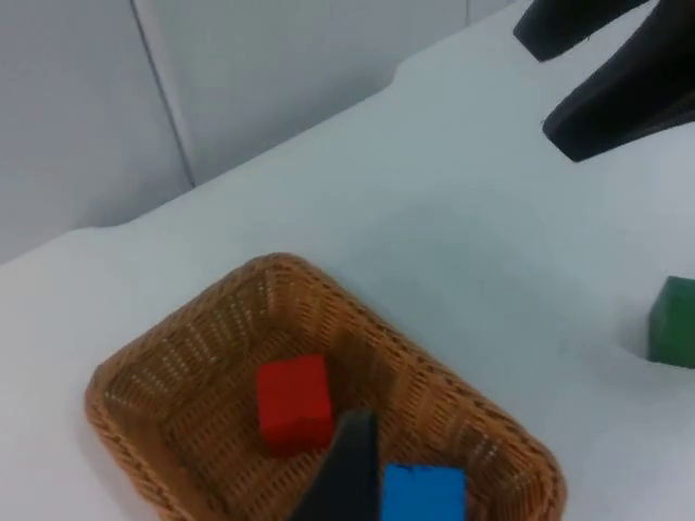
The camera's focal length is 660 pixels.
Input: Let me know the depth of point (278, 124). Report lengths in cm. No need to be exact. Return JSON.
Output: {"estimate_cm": 75}
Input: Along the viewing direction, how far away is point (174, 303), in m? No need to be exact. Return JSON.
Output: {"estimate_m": 0.59}
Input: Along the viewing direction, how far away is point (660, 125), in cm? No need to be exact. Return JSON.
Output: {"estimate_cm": 24}
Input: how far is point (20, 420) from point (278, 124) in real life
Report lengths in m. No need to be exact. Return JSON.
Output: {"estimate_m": 0.40}
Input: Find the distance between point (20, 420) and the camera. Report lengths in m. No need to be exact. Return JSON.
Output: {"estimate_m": 0.53}
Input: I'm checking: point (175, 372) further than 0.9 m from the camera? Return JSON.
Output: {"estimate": false}
